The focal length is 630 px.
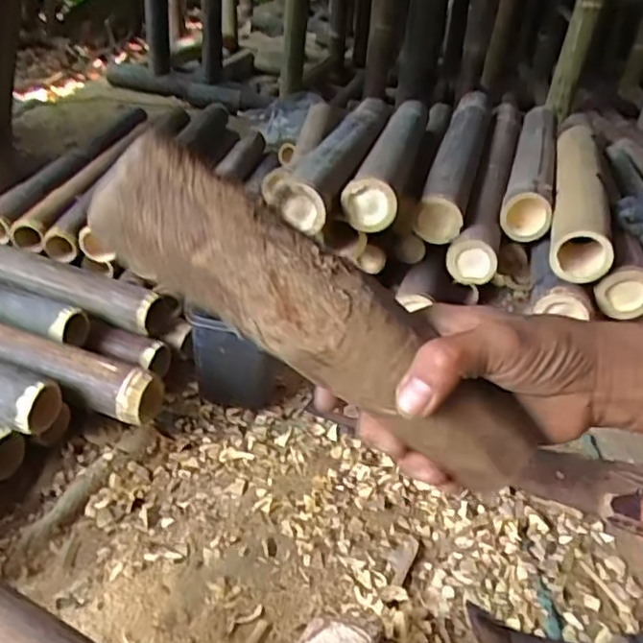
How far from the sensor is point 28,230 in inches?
36.65

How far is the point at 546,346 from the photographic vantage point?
0.307 metres

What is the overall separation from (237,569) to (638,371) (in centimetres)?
41.8

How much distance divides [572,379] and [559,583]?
1.272ft

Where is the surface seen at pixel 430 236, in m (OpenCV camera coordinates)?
(0.160, -0.125, 0.923)

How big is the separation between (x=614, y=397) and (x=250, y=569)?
0.396 meters

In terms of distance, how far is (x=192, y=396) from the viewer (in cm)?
79.9

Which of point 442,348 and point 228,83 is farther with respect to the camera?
point 228,83

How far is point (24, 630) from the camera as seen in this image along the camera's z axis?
0.402m

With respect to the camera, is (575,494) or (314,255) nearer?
(314,255)

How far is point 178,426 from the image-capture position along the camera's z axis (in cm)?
73.4

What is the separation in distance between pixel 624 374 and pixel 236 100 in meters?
1.720

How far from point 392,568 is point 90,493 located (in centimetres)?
31.5

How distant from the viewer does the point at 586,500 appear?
69.8 centimetres

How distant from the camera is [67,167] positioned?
43.32 inches

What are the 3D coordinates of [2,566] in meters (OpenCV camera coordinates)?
(-0.289, 0.222, 0.567)

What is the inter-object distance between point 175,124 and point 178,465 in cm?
88.4

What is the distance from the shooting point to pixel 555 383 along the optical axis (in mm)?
315

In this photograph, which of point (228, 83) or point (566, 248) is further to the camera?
point (228, 83)

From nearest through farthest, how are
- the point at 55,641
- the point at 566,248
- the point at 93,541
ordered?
the point at 55,641 → the point at 93,541 → the point at 566,248

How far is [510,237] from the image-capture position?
94.0 cm

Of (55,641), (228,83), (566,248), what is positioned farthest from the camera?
(228,83)

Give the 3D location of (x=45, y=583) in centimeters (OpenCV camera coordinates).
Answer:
(-24.8, 23.5, 56.3)
